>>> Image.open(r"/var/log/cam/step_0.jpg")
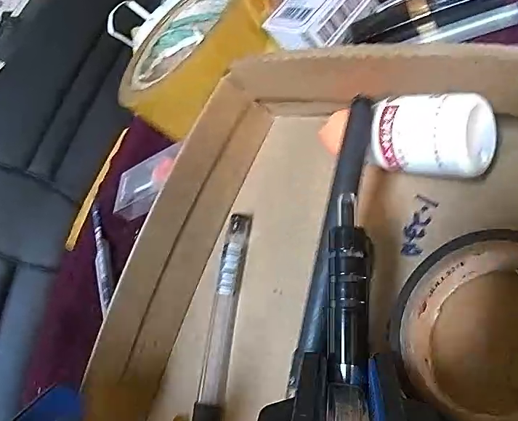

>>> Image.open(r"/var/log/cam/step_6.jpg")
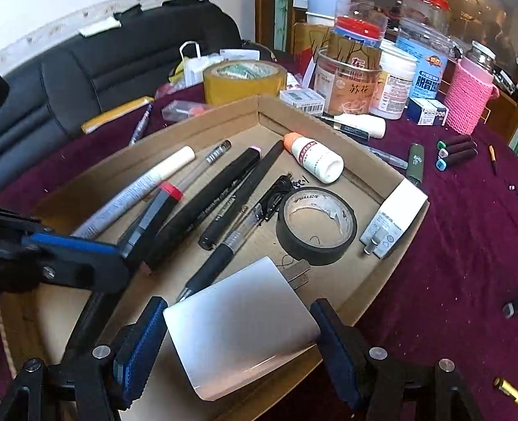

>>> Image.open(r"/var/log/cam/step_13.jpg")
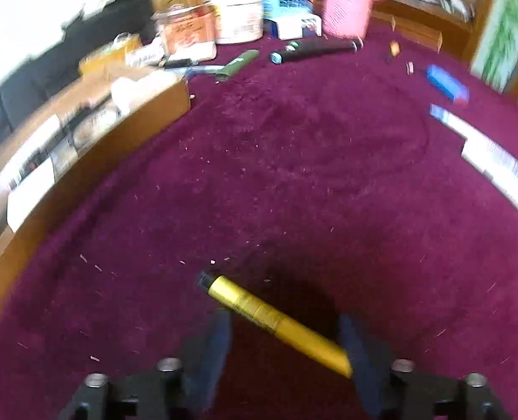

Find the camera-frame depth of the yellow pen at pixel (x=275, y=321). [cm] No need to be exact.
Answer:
Maybe 11 cm.
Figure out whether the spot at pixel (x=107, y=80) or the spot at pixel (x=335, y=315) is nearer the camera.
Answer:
The spot at pixel (x=335, y=315) is nearer.
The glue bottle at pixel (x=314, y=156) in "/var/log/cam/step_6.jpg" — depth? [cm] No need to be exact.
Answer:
The camera is 22 cm from the glue bottle at pixel (x=314, y=156) in "/var/log/cam/step_6.jpg".
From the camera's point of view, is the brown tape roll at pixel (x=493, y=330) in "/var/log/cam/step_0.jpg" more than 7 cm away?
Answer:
yep
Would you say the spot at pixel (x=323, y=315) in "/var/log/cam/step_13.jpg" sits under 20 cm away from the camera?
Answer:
yep
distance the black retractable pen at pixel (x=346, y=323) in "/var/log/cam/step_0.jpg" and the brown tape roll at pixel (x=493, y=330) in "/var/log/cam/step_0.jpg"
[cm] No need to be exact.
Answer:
I get 5 cm.
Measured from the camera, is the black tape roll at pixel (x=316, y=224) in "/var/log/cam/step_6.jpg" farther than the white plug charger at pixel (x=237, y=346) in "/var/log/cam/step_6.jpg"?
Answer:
yep
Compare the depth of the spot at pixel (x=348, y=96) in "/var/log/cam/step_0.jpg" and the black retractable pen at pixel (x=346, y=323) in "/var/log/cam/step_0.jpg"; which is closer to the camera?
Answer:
Looks like the black retractable pen at pixel (x=346, y=323) in "/var/log/cam/step_0.jpg".
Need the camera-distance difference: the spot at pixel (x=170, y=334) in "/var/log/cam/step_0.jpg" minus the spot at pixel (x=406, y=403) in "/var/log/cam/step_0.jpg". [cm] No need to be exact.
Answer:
It's 12 cm farther away.
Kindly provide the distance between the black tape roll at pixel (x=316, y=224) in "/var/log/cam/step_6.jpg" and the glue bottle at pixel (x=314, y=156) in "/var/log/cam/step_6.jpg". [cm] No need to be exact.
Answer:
Estimated: 6 cm.
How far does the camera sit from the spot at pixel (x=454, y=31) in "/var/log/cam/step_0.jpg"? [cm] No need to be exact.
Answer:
Close to 17 cm.
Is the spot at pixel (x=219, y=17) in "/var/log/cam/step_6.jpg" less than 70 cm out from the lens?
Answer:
nope
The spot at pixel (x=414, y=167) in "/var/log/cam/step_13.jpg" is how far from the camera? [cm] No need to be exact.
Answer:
Depth: 19 cm.
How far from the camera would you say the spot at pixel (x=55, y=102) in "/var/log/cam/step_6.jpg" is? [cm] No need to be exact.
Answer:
Estimated at 71 cm.
